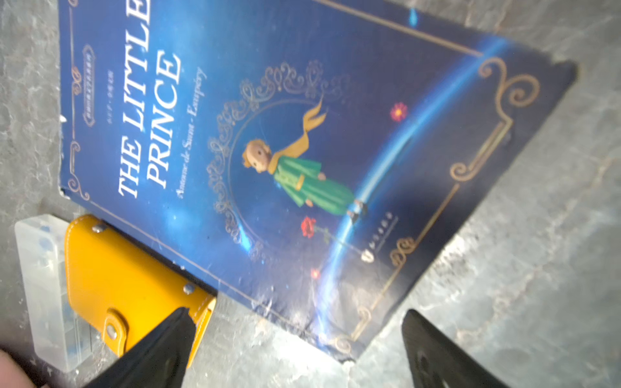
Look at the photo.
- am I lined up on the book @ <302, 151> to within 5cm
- No.
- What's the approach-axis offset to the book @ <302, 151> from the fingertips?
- 3.1cm.
